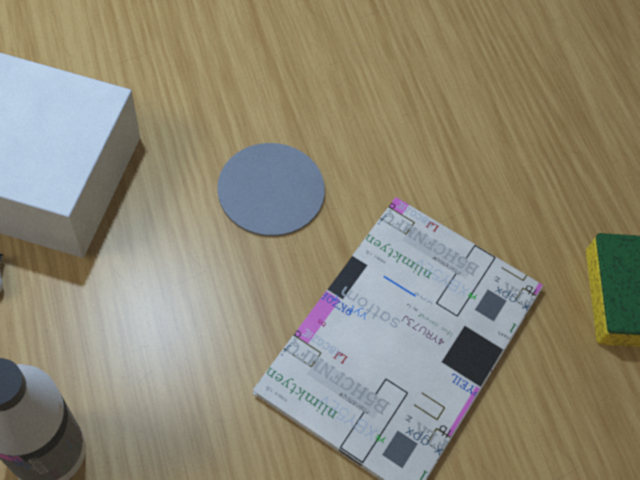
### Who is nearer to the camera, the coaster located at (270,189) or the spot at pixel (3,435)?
The spot at pixel (3,435), I think.

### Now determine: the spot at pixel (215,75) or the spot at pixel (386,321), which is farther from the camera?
The spot at pixel (215,75) is more distant.

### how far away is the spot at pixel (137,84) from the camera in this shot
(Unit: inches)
33.6 in from the camera.

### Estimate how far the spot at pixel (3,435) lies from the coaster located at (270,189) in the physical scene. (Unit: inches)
Estimated: 13.0 in.

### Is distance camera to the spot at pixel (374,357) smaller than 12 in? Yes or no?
No.

